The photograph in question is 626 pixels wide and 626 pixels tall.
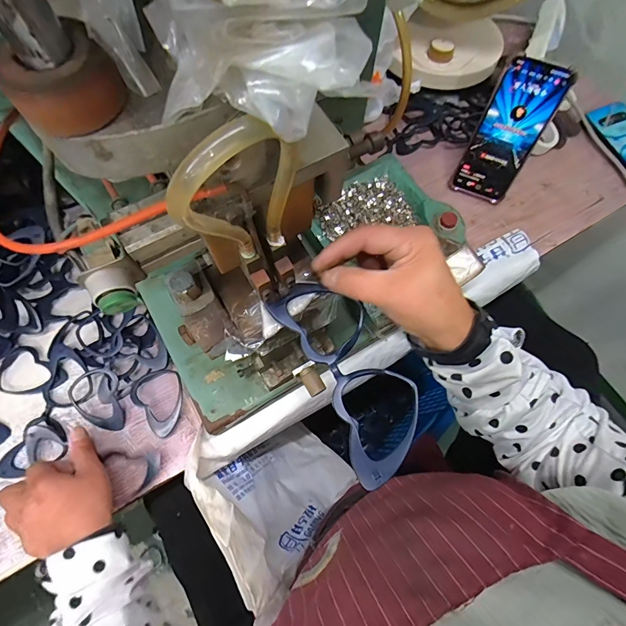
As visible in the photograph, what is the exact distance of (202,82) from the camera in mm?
105

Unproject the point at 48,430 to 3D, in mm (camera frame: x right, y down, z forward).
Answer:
(-294, 131, 400)

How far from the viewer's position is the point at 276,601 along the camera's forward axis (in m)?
0.346

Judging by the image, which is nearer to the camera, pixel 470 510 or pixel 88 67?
pixel 88 67

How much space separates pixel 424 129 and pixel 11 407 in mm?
688

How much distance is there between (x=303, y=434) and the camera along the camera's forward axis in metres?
0.702

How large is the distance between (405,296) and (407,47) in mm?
260

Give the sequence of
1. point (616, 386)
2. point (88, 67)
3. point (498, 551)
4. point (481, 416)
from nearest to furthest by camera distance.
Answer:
point (88, 67)
point (498, 551)
point (481, 416)
point (616, 386)

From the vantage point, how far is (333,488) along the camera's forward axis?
61.3 centimetres

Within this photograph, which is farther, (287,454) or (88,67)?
(287,454)

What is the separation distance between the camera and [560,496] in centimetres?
24.8

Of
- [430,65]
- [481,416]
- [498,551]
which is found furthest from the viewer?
[430,65]

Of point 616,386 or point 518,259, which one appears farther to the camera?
point 616,386

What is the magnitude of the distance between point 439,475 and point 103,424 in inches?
14.42

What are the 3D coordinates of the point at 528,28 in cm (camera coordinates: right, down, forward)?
(38.5, -50.9, 64.6)

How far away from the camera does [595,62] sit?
29.29 inches

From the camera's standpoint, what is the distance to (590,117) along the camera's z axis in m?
0.576

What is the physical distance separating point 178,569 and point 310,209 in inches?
19.20

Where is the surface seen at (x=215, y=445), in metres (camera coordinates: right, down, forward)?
(-0.111, 0.150, 0.410)

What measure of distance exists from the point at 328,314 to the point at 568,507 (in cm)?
21.0

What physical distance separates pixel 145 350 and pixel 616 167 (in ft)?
2.398

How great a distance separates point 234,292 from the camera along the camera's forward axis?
28.0cm

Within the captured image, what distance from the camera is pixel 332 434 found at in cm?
104.6
